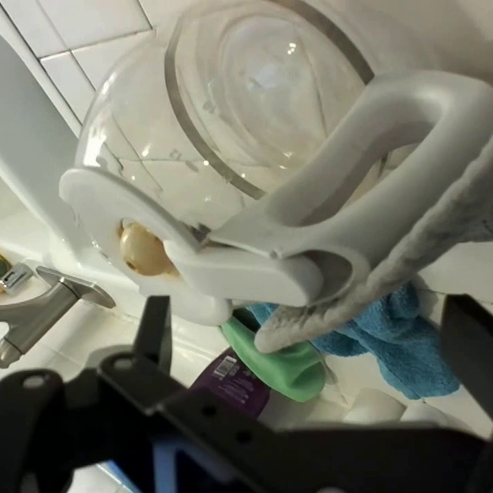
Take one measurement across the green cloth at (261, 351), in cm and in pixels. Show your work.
Physical size ≈ 12.9 cm
Endpoints: (219, 330), (325, 383)
Apparent size = √((325 - 219)² + (383 - 330)²) = 119 px
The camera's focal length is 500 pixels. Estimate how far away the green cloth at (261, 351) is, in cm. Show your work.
Depth = focal length × physical size / apparent size = 500 × 12.9 / 119 = 54.2 cm
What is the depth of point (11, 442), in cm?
8.9
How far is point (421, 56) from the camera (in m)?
0.242
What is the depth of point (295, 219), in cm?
19.1
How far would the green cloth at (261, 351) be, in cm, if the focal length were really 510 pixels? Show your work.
Depth = focal length × physical size / apparent size = 510 × 12.9 / 119 = 55.3 cm
